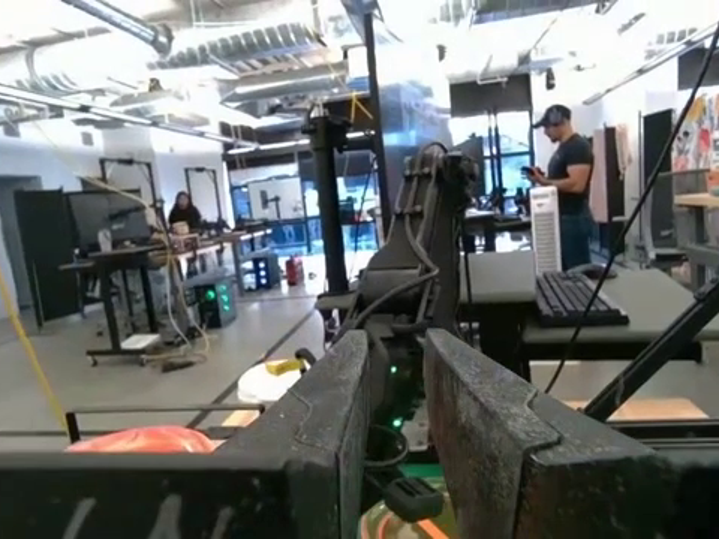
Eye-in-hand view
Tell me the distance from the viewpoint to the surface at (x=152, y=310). 4152 millimeters
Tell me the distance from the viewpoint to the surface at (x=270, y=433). 62 millimeters
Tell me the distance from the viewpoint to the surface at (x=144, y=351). 3891 millimeters
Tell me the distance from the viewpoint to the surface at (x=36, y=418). 2991 millimeters
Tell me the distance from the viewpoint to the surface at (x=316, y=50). 4340 millimeters
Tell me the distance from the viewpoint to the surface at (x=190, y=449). 391 millimeters
